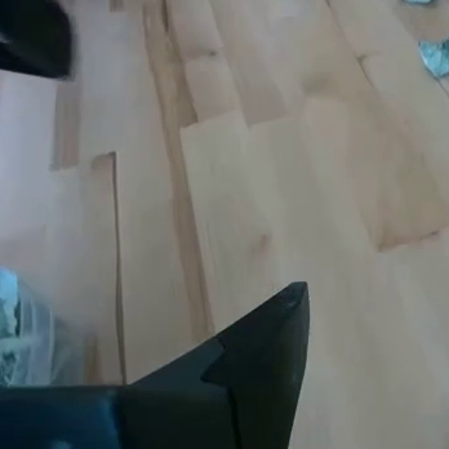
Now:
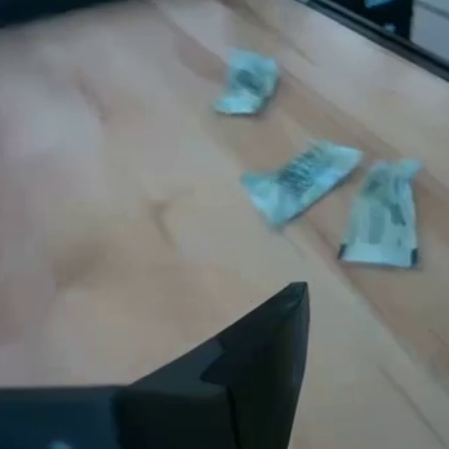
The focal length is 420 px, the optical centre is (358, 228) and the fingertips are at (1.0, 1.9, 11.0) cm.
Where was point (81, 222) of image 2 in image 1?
[315, 61]
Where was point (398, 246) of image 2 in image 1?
out of view
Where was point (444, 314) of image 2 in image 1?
out of view
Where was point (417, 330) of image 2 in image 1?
out of view
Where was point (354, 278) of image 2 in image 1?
out of view
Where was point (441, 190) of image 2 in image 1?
out of view
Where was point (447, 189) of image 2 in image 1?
out of view
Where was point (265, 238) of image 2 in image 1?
[427, 83]
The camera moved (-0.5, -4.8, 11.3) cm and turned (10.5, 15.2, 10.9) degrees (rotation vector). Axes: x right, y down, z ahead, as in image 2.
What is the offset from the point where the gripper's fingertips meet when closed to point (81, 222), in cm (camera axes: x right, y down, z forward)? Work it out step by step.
Same point in image 1: (315, 61)
Lens distortion: small
With the camera's turn undone = (315, 61) rotated by (-10.5, -15.2, -10.9) degrees = (177, 158)
Disparity in x = 177 - 81 = 96 px
Pixels from centre = 177 - 358 = -181 px
Depth = (focal length · move right - pixels from centre · move ahead) / disparity = (420 · (-0.5) - (-181) · 11.3) / 96 = (-210 - (-2045.3)) / 96 = 1835.3 / 96 = 19.1 cm
Right of the camera = (x - centre x) · depth / focal length = (81 - 358) · 19.1 / 420 = -12.6 cm
Down from the camera = (y - centre y) · depth / focal length = (222 - 228) · 19.1 / 420 = -0.3 cm
Offset = (right, down, depth) - fingertips = (-12.6, -0.3, 19.1) - (1.0, 1.9, 11.0) = (-13.6, -2.2, 8.1) cm
Would closing now pinch that exact spot? no
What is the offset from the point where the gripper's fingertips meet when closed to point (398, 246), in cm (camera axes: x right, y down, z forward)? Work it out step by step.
Same point in image 1: out of view, so can't triangulate
Depth by eye ≈ 16.9 cm
Right of the camera = (x - centre x) · depth / focal length = (398 - 358) · 16.9 / 420 = 1.6 cm
Down from the camera = (y - centre y) · depth / focal length = (246 - 228) · 16.9 / 420 = 0.7 cm
Offset = (right, down, depth) - fingertips = (1.6, 0.7, 16.9) - (1.0, 1.9, 11.0) = (0.6, -1.2, 5.9) cm
Would closing now pinch that exact spot? no
